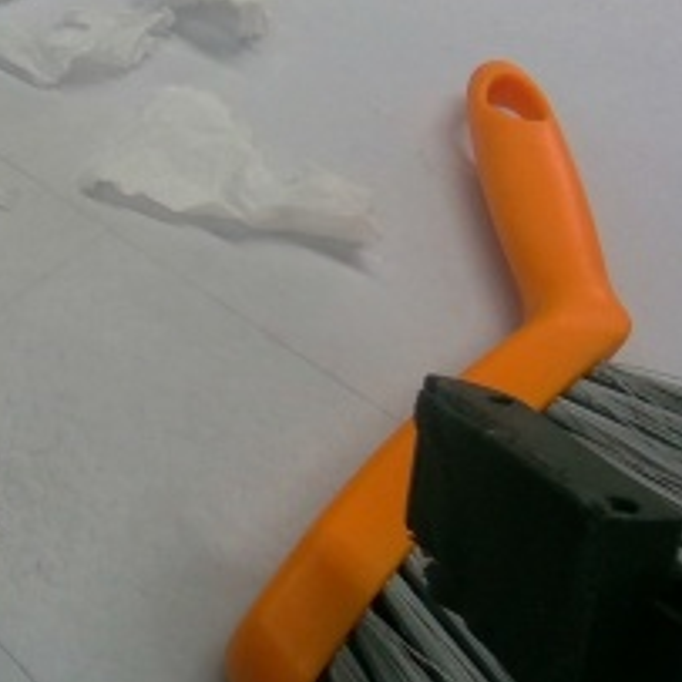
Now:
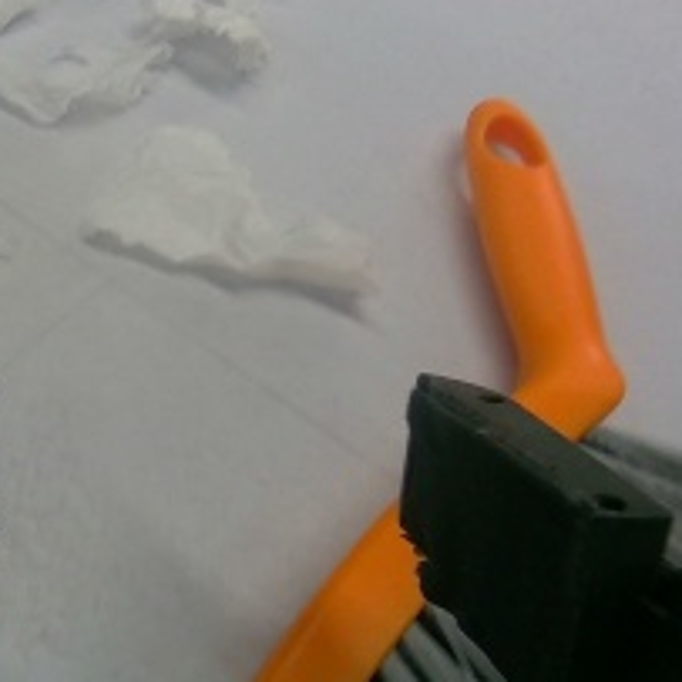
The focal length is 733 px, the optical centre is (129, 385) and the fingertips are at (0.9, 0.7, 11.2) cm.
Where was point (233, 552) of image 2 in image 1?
[232, 488]
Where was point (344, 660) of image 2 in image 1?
[344, 581]
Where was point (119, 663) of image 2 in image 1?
[114, 593]
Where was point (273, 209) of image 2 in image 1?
[274, 163]
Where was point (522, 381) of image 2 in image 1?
[527, 320]
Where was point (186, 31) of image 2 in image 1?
out of view
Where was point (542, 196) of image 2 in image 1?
[545, 148]
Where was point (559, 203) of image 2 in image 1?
[562, 154]
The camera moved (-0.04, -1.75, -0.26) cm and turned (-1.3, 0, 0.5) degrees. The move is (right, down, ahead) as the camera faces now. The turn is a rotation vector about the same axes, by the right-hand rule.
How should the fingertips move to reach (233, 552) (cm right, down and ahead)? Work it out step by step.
Same point in image 1: (232, 488)
Lens distortion: small
Without the rotation = (232, 488) rotated by (1.3, 0, -0.5) degrees = (233, 470)
Disparity in y = 470 - 552 = -82 px
Pixels from centre = 470 - 385 = 85 px
Depth = (focal length * move down - pixels from centre * move ahead) / disparity = (733 * (-1.75) - 85 * (-0.26)) / (-82) = (-1282.75 - (-22.1)) / (-82) = -1260.65 / (-82) = 15.4 cm
Right of the camera = (x - centre x) * depth / focal length = (233 - 129) * 15.4 / 733 = 2.2 cm
Down from the camera = (y - centre y) * depth / focal length = (552 - 385) * 15.4 / 733 = 3.5 cm
From the fingertips = (right, down, depth) - fingertips = (2.2, 3.5, 15.4) - (0.9, 0.7, 11.2) = (1.3, 2.8, 4.2) cm
Would the fingertips close on that exact spot? no
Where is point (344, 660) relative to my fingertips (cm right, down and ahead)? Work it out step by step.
Same point in image 1: (344, 581)
Lens distortion: small
Without the rotation = (344, 581) rotated by (1.3, 0, -0.5) degrees = (344, 561)
Disparity in y = 561 - 660 = -99 px
Pixels from centre = 561 - 385 = 176 px
Depth = (focal length * move down - pixels from centre * move ahead) / disparity = (733 * (-1.75) - 176 * (-0.26)) / (-99) = (-1282.75 - (-45.76)) / (-99) = -1236.99 / (-99) = 12.5 cm
Right of the camera = (x - centre x) * depth / focal length = (344 - 129) * 12.5 / 733 = 3.7 cm
Down from the camera = (y - centre y) * depth / focal length = (660 - 385) * 12.5 / 733 = 4.7 cm
From the fingertips = (right, down, depth) - fingertips = (3.7, 4.7, 12.5) - (0.9, 0.7, 11.2) = (2.8, 4.0, 1.3) cm
Would the fingertips close on that exact spot? no
